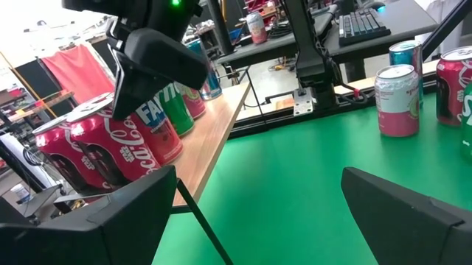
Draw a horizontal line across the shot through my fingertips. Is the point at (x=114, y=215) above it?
No
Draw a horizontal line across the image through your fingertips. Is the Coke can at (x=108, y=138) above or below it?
Above
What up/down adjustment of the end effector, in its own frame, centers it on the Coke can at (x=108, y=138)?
Down by 4.0 centimeters
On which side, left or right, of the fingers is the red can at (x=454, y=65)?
Right
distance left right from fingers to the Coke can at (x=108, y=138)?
Left by 15.6 centimeters
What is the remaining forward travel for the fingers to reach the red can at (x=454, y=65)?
28.7 centimeters
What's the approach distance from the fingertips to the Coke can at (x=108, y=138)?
15.3 centimeters
